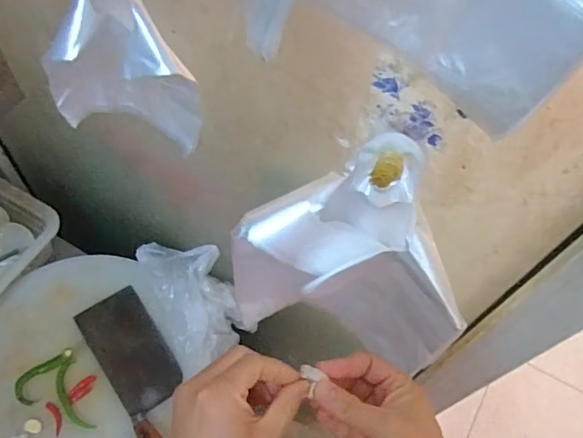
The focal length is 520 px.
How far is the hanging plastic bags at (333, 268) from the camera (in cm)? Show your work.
Edge pixels: (401, 133), (403, 372)
True span: about 23.4 cm
Span in the image = sqrt((403 - 401)^2 + (372 - 133)^2) = 239 px
Distance from the camera = focal length * true span / span in the image = 520 * 23.4 / 239 = 50.9 cm
